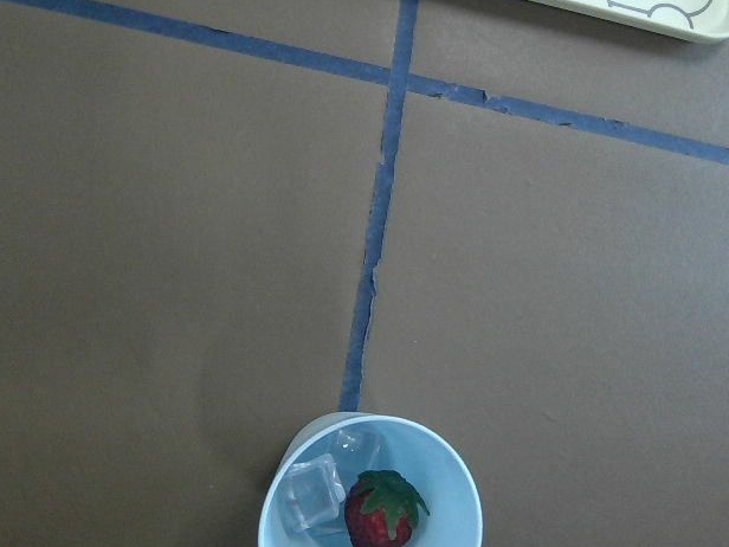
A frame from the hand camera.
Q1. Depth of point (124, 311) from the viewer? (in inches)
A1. Its depth is about 10.2 inches.

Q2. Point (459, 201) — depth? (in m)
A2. 0.292 meters or so.

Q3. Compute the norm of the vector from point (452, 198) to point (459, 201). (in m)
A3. Around 0.004 meters, point to point.

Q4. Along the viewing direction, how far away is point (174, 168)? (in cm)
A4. It's 26.9 centimeters away.

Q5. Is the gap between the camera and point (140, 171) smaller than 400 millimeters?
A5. yes

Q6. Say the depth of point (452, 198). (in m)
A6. The camera is 0.292 meters from point (452, 198).

